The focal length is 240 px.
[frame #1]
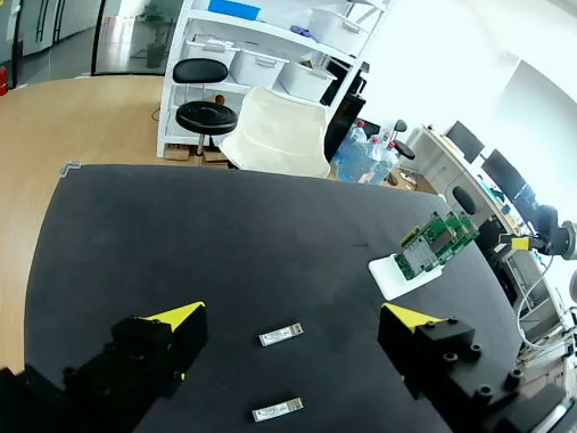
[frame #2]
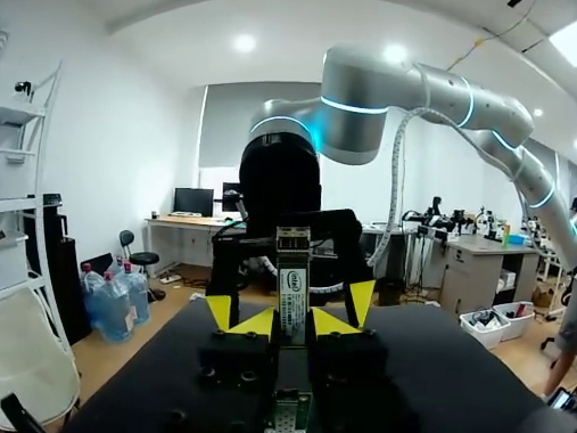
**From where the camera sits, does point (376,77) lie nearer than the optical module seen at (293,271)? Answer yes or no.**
No.

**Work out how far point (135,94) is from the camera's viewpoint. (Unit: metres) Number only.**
1.995

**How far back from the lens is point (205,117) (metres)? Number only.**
3.041

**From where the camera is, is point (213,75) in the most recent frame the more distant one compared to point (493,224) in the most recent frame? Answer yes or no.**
Yes.

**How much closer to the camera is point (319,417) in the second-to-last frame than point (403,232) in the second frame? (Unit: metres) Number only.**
2.097

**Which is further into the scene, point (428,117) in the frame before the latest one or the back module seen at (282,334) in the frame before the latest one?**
point (428,117) in the frame before the latest one

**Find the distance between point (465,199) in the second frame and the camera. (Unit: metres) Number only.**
2.553

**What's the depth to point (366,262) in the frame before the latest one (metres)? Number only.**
0.413

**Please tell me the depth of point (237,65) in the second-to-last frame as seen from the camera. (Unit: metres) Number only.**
1.197

